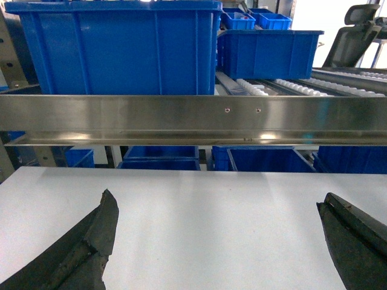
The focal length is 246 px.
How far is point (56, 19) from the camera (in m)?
0.41
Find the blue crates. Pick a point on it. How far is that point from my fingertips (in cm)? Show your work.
Where the fingertips would meet: at (220, 205), depth ≈ 10.0 cm
Blue crates: at (121, 51), depth ≈ 42.6 cm
Forward = object depth - fingertip depth = 42.6 - 10.0 = 32.6 cm
Right of the fingertips ≈ -14.5 cm
Down from the fingertips ≈ -19.6 cm
Straight-line distance = sqrt(forward^2 + right^2 + down^2) = sqrt(32.6^2 + (-14.5)^2 + (-19.6)^2) = 40.7 cm
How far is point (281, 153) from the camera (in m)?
1.24
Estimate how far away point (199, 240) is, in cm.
40.0
